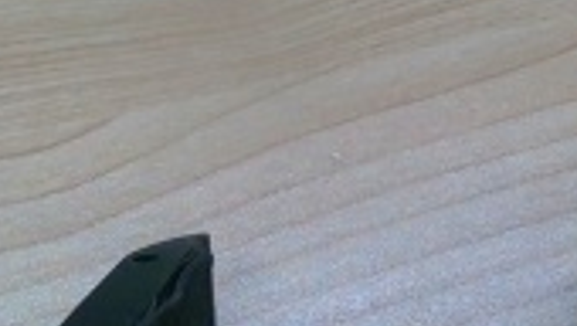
range to the point at (x=168, y=174) (metres)	0.130
3D distance between the point at (x=232, y=147) and the point at (x=66, y=144) (metres)	0.029
the point at (x=480, y=5) to the point at (x=184, y=123) straight line (metres)	0.063
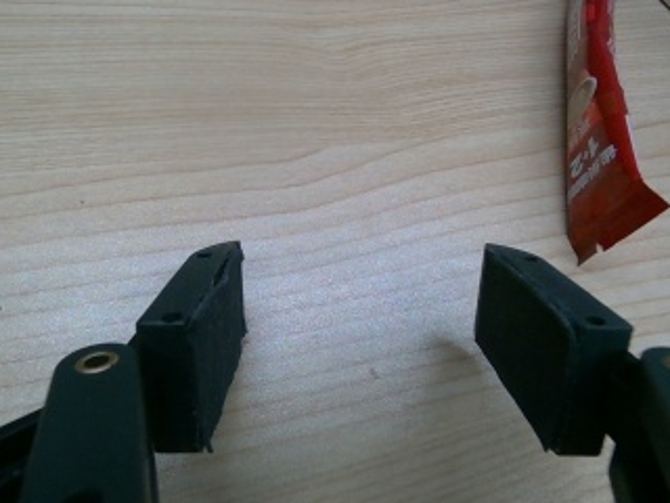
range to the point at (x=132, y=91) (metres)	0.146
3D distance between the point at (x=371, y=22) and the point at (x=47, y=47) (metres)	0.119
the point at (x=250, y=476) to the point at (x=132, y=91) straight line (metres)	0.122
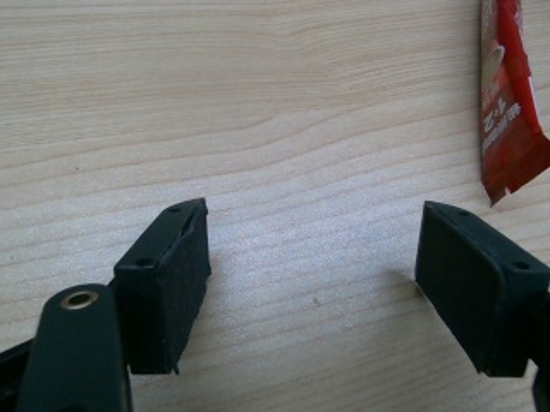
range to the point at (x=523, y=205) (metres)	0.125
3D distance between the point at (x=523, y=205) and the point at (x=114, y=194) (metres)	0.137
the point at (x=294, y=242) to the point at (x=21, y=54) straight line (metres)	0.138
